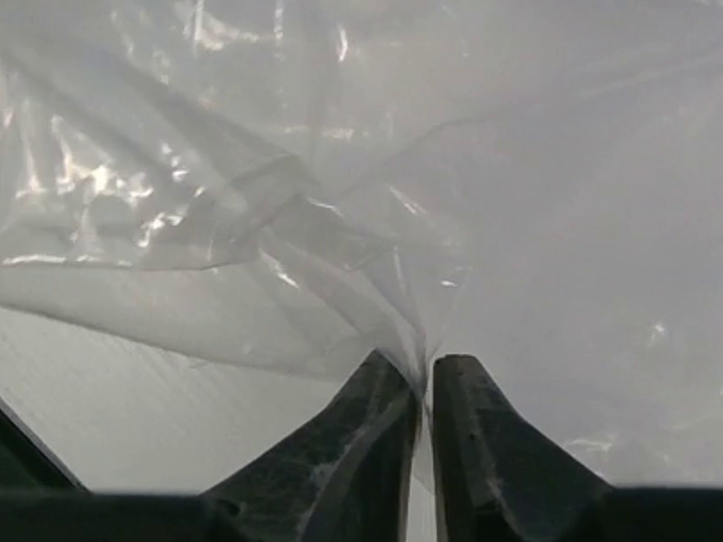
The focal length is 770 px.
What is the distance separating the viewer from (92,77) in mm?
259

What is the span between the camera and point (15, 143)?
0.835 ft

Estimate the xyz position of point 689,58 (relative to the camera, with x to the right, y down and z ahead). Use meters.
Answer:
(0.121, -0.078, 0.272)

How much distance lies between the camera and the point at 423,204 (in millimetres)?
273

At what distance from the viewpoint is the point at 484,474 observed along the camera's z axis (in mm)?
83

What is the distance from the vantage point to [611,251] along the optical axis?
0.28 metres

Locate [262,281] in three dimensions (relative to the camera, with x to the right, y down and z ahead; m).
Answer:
(-0.033, 0.004, 0.271)

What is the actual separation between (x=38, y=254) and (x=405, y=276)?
12.1cm

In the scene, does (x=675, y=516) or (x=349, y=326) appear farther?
(x=349, y=326)

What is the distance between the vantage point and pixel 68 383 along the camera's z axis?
281mm

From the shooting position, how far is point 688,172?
0.28 metres

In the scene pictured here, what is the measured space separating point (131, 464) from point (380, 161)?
0.461 ft

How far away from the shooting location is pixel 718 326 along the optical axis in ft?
0.92

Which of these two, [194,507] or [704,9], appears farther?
[704,9]

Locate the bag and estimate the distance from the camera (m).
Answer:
(487, 108), 0.270 m

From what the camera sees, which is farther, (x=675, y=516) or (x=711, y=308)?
(x=711, y=308)

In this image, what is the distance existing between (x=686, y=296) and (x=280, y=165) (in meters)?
0.16

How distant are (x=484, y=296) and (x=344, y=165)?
2.67 inches
